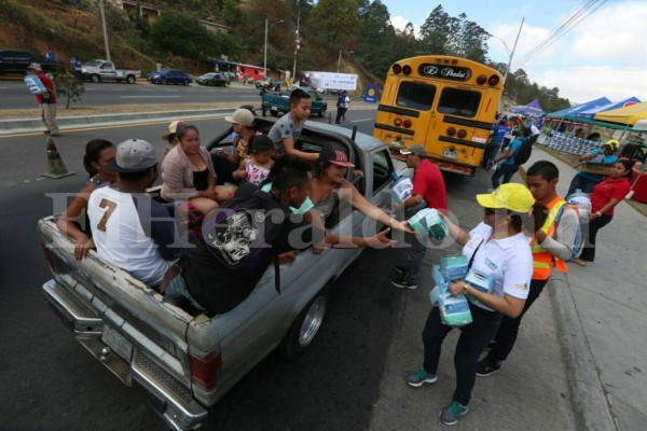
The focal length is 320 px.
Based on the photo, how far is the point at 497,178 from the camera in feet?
27.5

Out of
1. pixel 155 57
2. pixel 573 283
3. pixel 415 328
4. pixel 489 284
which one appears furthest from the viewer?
pixel 155 57

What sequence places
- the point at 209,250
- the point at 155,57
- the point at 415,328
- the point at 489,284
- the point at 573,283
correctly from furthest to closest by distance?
the point at 155,57
the point at 573,283
the point at 415,328
the point at 489,284
the point at 209,250

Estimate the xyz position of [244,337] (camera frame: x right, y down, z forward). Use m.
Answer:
(-0.48, 0.74, 1.91)

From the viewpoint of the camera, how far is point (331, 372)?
282 centimetres

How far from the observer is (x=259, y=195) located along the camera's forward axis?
5.74ft

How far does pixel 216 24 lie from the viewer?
57656 millimetres

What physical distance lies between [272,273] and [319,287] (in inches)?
28.3

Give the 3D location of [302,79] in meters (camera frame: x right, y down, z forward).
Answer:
(-3.30, -21.44, 50.03)

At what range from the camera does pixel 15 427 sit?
209 cm

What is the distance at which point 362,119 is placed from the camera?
23.1 m

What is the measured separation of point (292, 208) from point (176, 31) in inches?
2035

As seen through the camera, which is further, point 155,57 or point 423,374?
point 155,57

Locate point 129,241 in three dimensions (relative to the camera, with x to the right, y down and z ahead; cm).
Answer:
(-123, 17, 202)

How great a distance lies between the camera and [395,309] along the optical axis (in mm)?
3754

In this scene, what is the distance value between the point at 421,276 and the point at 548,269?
202cm

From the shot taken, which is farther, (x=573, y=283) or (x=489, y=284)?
(x=573, y=283)

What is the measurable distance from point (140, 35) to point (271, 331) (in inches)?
2064

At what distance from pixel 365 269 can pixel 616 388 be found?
2.75 m

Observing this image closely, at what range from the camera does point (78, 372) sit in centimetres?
251

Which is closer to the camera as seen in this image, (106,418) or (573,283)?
(106,418)

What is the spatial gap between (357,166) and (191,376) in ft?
8.72

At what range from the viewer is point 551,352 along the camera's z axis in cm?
339
